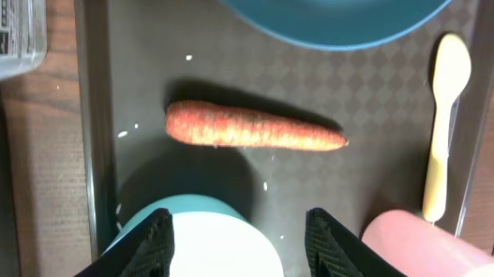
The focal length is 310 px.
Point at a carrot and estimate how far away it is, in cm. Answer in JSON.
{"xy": [203, 123], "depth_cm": 18.2}
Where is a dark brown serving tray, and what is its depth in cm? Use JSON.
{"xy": [152, 21], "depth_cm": 18.7}
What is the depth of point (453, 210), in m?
0.281
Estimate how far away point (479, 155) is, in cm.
27.5
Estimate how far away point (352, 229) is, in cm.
26.1
